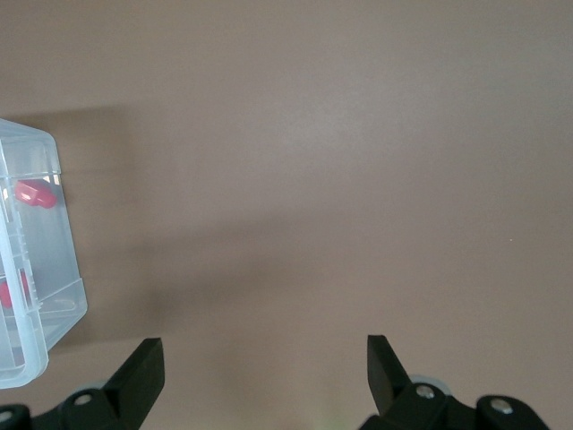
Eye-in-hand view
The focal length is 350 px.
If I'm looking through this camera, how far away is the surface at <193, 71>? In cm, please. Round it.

57 centimeters

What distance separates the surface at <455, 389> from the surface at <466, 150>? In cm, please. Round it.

45 centimeters

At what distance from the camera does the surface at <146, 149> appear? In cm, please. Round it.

59 centimeters

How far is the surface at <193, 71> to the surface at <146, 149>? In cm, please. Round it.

15 centimeters

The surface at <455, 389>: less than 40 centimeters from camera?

nope

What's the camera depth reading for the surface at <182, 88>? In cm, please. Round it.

58 centimeters

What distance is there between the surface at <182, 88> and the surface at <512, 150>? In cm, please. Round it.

57 centimeters

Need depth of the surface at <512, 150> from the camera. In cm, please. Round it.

59 centimeters

